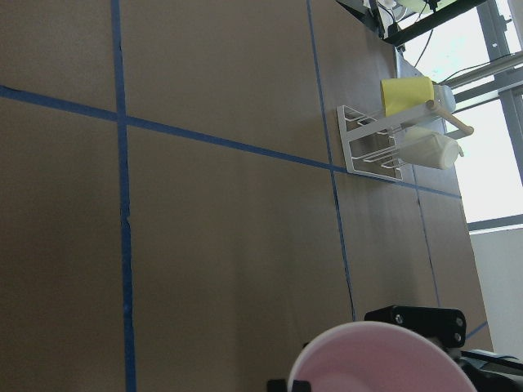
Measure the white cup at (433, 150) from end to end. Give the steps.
Actual size ≈ 9.5 cm
Opposite edges: (404, 141), (456, 158)
Size in pixels = √((456 - 404)² + (158 - 141)²) = 55 px
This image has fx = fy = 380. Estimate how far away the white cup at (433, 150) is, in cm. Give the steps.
Depth = focal length × actual size / size in pixels = 380 × 9.5 / 55 = 65.6 cm
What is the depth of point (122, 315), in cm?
34.1
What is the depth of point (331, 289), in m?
0.593
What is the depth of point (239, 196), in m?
0.486
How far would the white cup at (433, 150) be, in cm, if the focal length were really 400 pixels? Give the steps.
Depth = focal length × actual size / size in pixels = 400 × 9.5 / 55 = 69.1 cm
